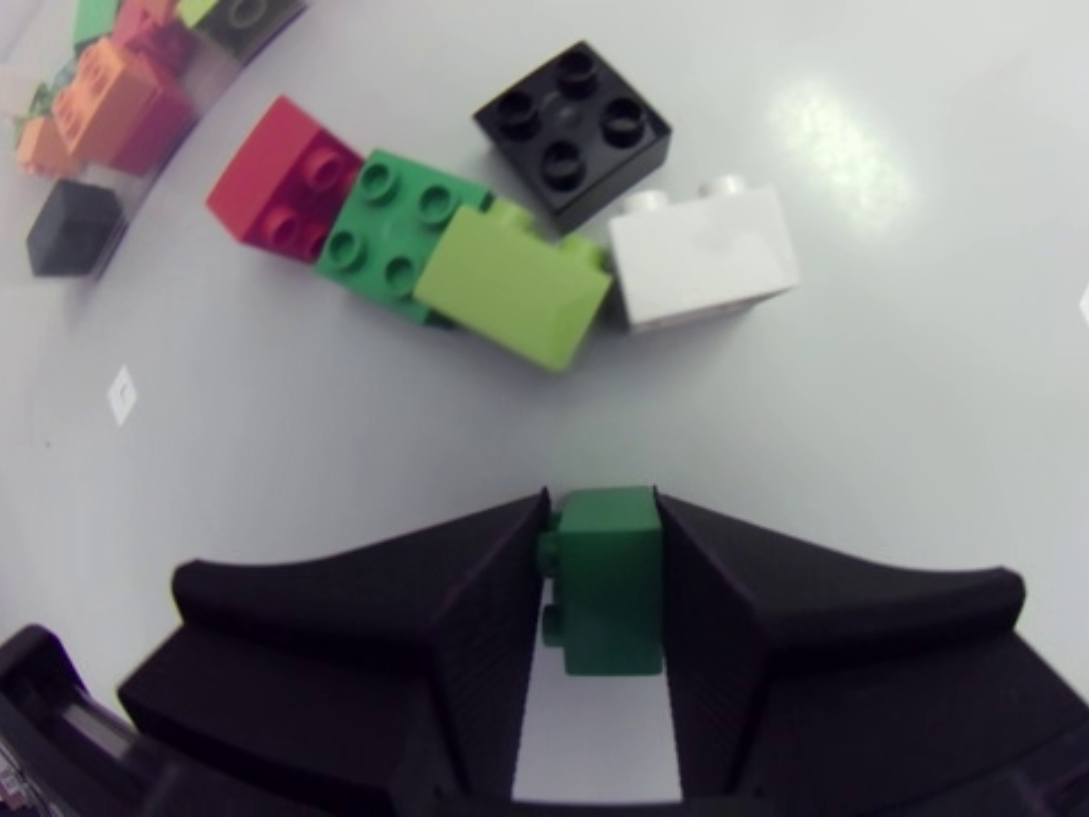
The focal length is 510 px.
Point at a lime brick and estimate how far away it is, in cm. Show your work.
Pixel: (518, 282)
Edges: (486, 336), (539, 236)
Span in the image = √((539 - 486)² + (336 - 236)²) = 113 px
True span ≈ 2.0 cm
Depth = focal length × true span / span in the image = 510 × 2.0 / 113 = 9.0 cm
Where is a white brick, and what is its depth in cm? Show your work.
Pixel: (704, 257)
Edges: (690, 201), (717, 311)
Span in the image = √((717 - 690)² + (311 - 201)²) = 113 px
True span ≈ 2.0 cm
Depth = focal length × true span / span in the image = 510 × 2.0 / 113 = 9.0 cm
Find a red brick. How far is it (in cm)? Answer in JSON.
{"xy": [284, 175], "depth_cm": 9.0}
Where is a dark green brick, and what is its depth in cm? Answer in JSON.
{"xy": [609, 602], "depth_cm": 9.0}
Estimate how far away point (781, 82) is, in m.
0.116
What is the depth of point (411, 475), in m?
0.121
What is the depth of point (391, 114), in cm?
12.0
